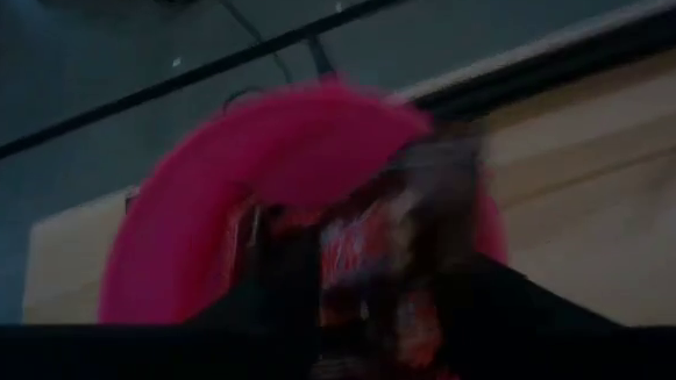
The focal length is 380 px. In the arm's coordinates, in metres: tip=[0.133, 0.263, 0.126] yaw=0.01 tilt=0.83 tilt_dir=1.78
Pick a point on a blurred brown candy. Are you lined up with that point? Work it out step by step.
Blurred brown candy: pixel (427, 206)
Going straight down, the gripper lands at: (378, 251)
Gap right in the image ≈ 0.014 m
Gap up in the image ≈ 0.006 m
Image right, in the arm's axes = (cos(yaw), sin(yaw)) = (cos(0.01), sin(0.01)) = (1.000, 0.010)
Image up, in the arm's axes = (-sin(yaw), cos(yaw)) = (-0.010, 1.000)
Move = gap right * image right + gap up * image up = 0.014 * (1.000, 0.010) + 0.006 * (-0.010, 1.000) = (0.014, 0.006) m
Goal = tip + move = (0.133, 0.263) + (0.014, 0.006) = (0.147, 0.269) m
Length of the move = sqrt(0.014^2 + 0.006^2) = 0.015 m
Lined up (within 0.02 m)? 0.015 < 0.02, so yes
